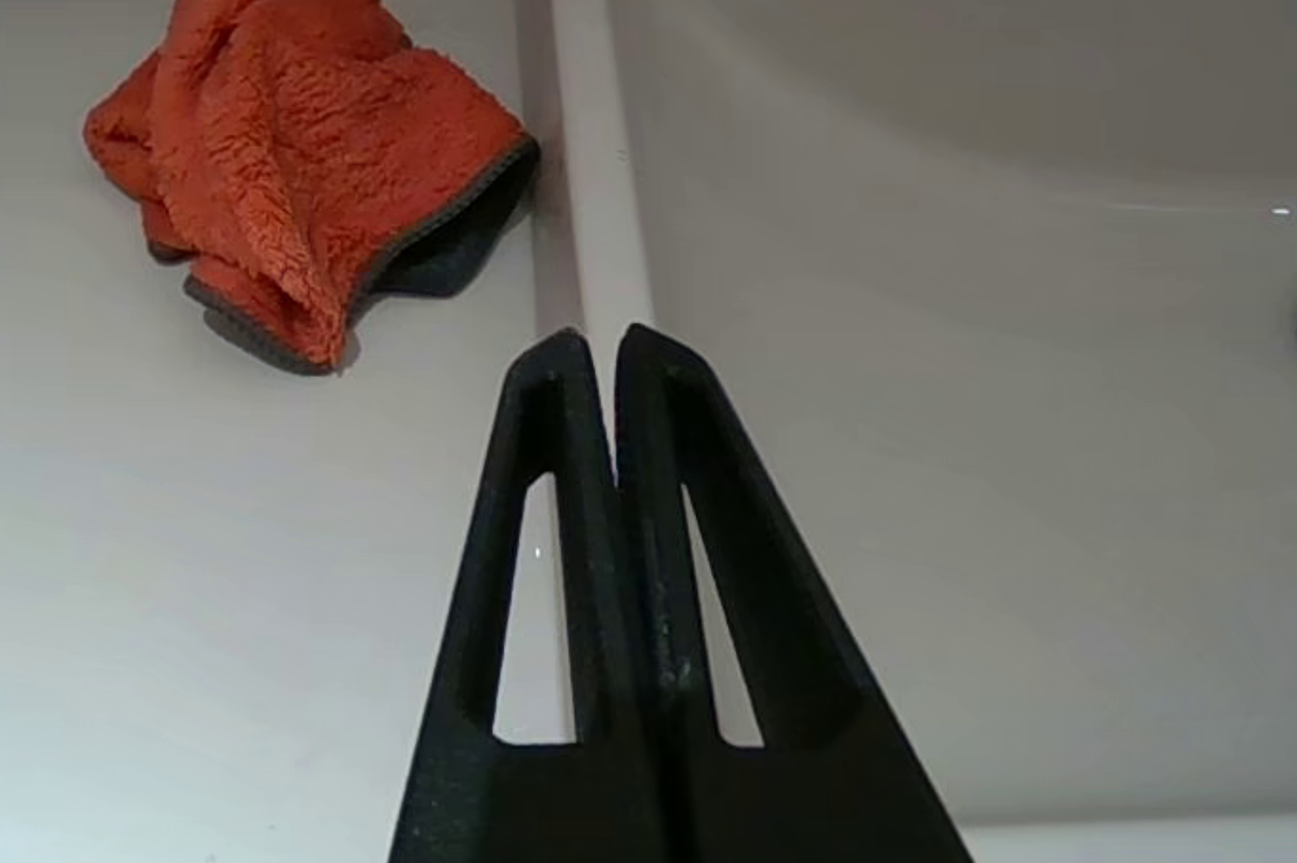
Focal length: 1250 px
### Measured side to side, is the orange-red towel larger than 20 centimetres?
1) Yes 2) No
2

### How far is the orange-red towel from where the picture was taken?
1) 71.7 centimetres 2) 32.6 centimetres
2

